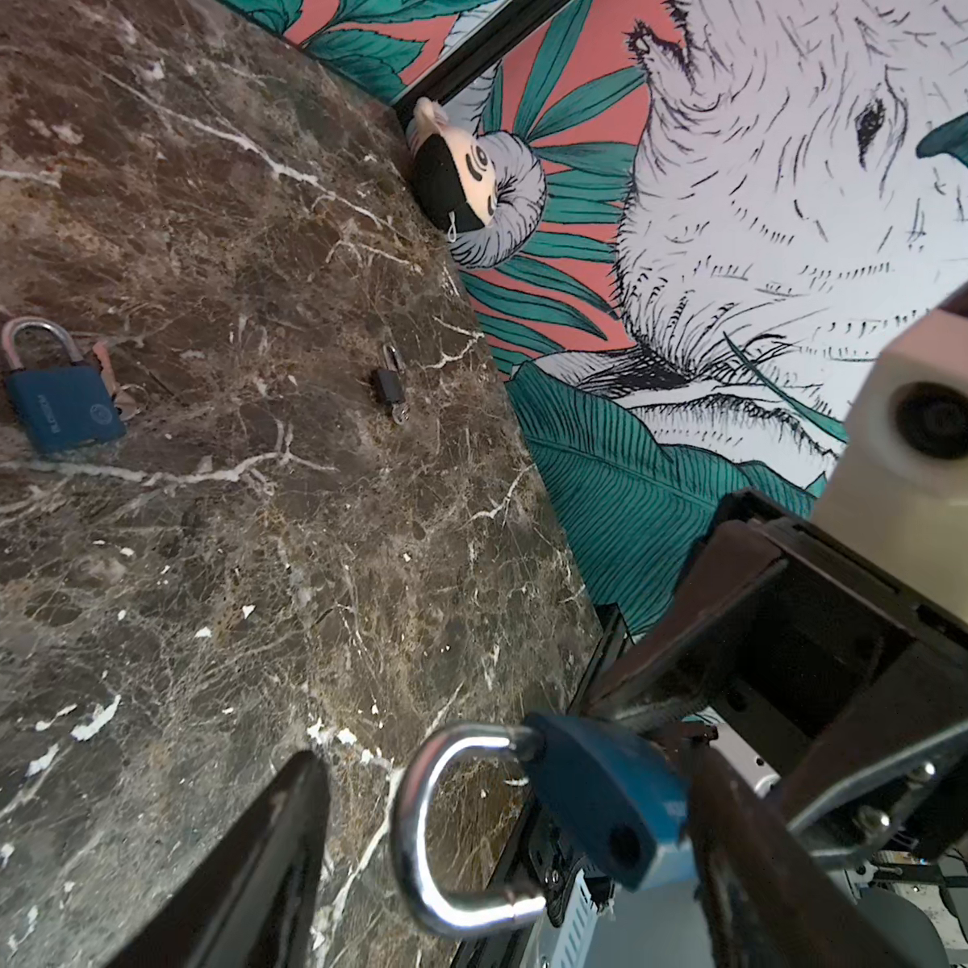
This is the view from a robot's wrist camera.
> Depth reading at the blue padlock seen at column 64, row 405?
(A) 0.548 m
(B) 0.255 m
B
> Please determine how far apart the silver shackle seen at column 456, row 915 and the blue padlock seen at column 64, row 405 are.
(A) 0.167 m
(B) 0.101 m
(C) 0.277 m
C
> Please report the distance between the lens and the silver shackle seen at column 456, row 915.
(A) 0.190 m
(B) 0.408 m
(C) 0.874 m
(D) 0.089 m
D
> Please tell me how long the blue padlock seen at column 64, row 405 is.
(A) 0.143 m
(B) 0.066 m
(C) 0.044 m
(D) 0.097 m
B
